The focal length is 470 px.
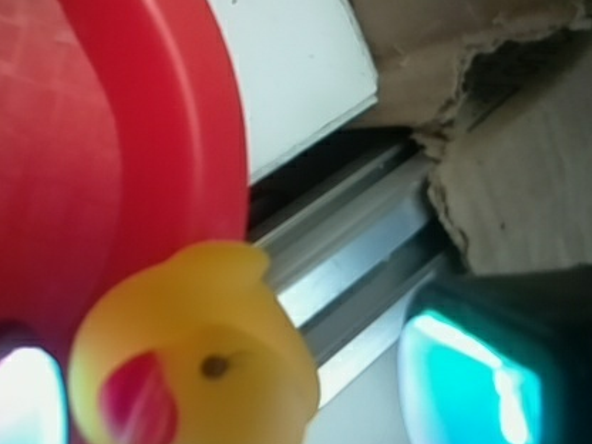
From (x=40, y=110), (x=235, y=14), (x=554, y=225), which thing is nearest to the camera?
(x=40, y=110)

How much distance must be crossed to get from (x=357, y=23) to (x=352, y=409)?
9.5cm

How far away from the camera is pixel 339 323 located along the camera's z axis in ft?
0.328

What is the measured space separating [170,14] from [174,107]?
1.4cm

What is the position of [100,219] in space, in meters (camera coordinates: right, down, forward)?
(-0.033, 0.000, 0.078)

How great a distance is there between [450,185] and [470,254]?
1.5 centimetres

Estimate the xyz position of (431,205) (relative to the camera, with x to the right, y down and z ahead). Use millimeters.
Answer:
(29, -3, 102)

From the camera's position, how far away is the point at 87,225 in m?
0.076

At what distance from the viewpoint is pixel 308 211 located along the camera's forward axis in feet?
0.347

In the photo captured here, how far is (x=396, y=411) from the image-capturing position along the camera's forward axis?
0.132 meters

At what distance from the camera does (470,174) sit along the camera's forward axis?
0.327 feet

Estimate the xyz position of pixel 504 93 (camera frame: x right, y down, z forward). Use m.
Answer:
(0.049, -0.030, 0.112)

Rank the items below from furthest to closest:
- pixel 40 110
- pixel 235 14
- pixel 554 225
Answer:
pixel 554 225 → pixel 235 14 → pixel 40 110

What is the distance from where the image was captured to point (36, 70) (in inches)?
2.70

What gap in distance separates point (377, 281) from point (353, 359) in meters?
0.017

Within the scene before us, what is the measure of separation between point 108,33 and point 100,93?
0.011 m

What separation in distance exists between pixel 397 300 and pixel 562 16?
0.205ft

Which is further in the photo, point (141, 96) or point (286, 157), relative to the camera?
point (286, 157)

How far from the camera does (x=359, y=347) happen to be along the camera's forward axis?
0.102 meters

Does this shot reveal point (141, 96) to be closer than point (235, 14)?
Yes

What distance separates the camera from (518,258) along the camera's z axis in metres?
0.110

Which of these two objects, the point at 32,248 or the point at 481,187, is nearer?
the point at 32,248

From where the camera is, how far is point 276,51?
0.327ft
